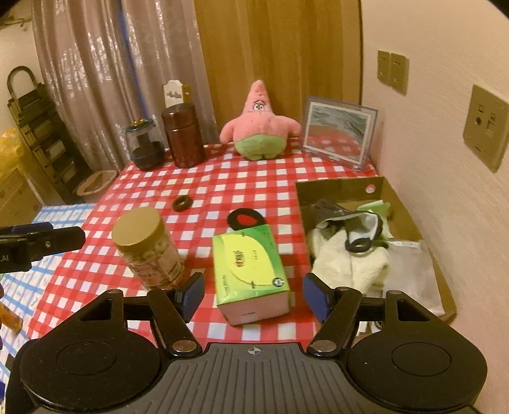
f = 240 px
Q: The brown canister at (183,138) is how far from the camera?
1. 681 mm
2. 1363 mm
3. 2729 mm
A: 1
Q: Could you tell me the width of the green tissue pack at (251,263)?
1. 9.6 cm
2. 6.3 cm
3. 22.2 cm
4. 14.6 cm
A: 1
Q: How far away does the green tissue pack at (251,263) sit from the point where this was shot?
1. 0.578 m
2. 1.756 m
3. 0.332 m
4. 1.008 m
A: 3
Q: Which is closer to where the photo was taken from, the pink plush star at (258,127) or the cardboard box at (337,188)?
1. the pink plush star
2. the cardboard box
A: 2
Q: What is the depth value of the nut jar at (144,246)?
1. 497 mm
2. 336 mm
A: 2
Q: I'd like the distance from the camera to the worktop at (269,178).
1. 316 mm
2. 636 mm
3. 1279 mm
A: 2
